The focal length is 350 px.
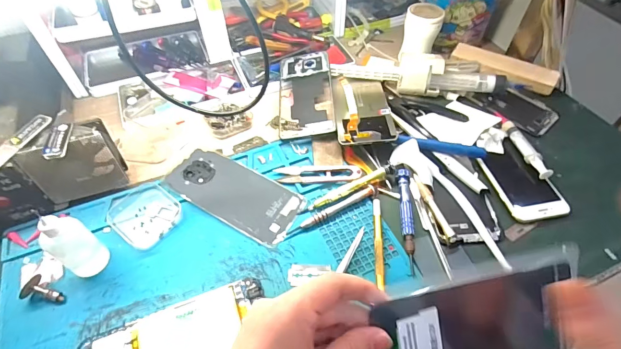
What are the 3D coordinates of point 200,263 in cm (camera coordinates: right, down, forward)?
(-11.1, 9.0, 35.3)

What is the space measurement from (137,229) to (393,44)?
1.601 feet

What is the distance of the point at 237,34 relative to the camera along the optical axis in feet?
1.91

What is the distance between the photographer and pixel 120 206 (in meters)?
0.39

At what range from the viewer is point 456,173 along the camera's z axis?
0.42 meters

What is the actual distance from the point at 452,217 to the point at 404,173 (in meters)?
0.07

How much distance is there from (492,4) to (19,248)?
2.255 ft

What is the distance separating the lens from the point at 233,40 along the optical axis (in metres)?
0.58

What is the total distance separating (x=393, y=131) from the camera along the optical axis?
433 mm

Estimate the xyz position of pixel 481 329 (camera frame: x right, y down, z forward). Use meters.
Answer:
(0.163, 0.148, 0.334)

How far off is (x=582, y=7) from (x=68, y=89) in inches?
49.48

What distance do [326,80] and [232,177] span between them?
19.8 centimetres

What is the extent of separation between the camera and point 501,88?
18.84 inches

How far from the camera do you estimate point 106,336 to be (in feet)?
1.01

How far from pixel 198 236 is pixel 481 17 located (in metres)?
0.51

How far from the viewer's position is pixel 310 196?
15.91 inches

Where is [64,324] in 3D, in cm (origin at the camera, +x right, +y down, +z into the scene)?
(-22.3, 13.6, 31.7)

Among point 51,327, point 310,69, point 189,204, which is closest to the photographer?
point 51,327

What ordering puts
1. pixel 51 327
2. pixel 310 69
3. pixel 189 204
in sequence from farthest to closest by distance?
pixel 310 69 → pixel 189 204 → pixel 51 327

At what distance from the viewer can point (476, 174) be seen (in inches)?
16.71

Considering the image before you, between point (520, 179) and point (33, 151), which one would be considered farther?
point (520, 179)

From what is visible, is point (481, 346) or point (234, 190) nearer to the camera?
point (481, 346)

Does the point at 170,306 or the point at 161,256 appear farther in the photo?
the point at 161,256
